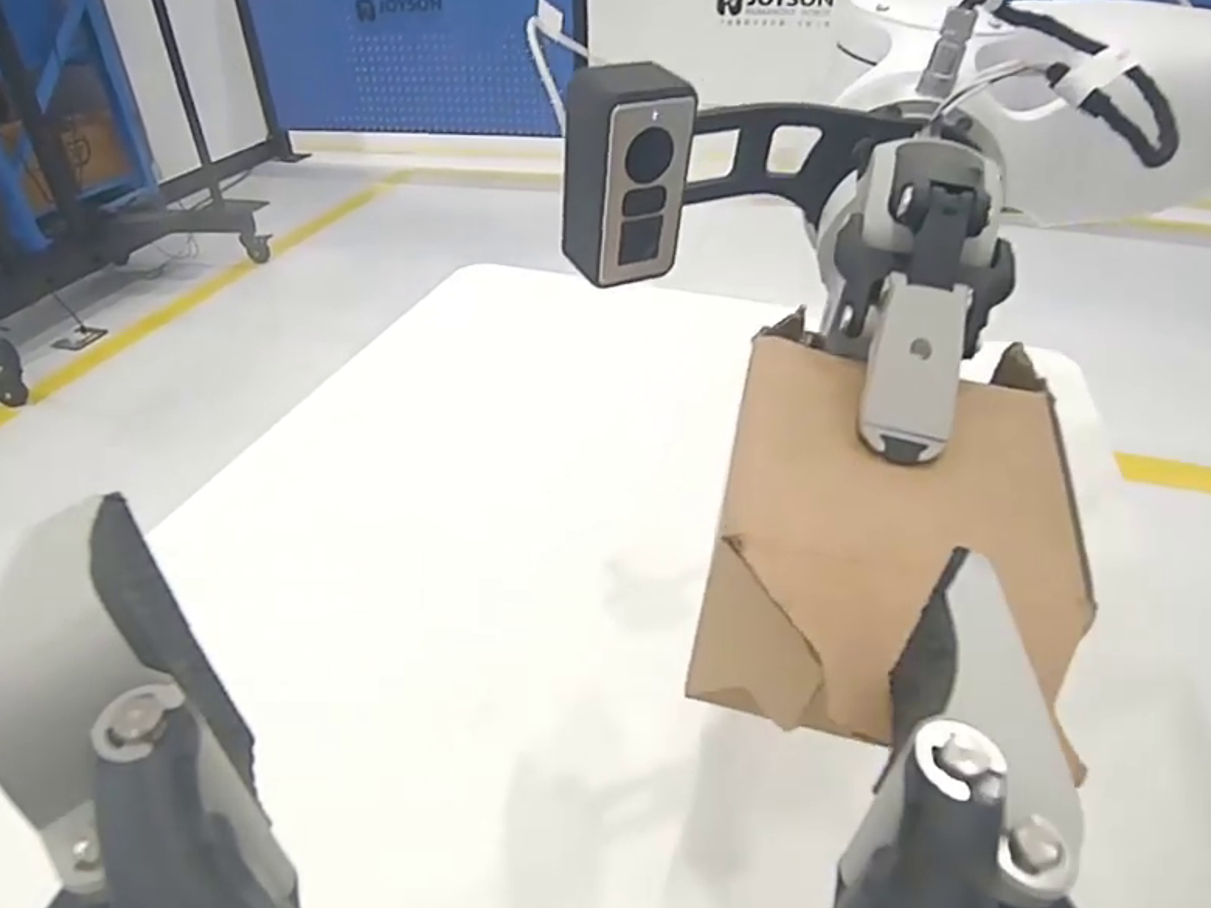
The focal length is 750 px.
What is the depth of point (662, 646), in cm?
39.8
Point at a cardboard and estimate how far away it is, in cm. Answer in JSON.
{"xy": [832, 545], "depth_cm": 16.8}
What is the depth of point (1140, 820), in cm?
31.8
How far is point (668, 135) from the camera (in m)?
0.238
